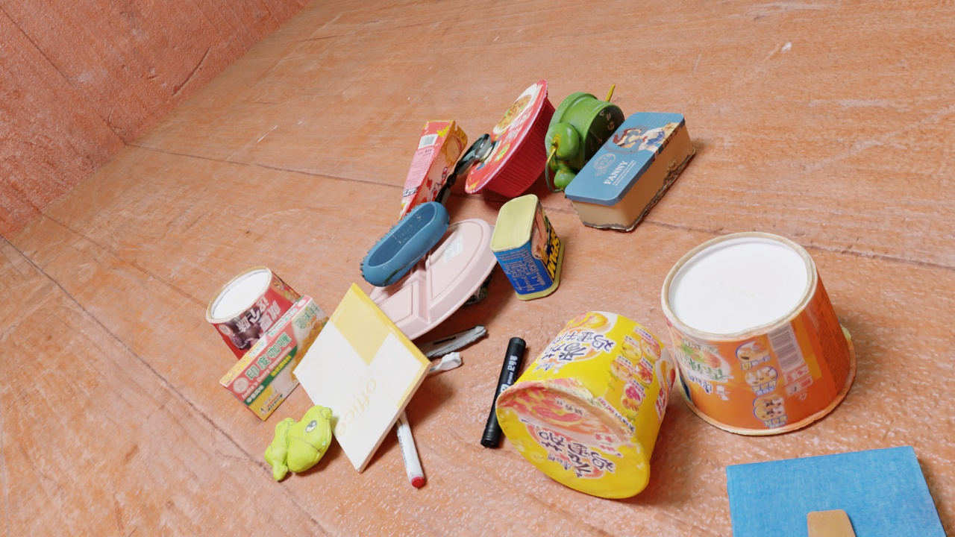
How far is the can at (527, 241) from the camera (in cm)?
82.9
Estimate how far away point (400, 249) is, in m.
0.865
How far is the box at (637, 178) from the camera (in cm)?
86.2
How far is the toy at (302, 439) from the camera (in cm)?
79.4
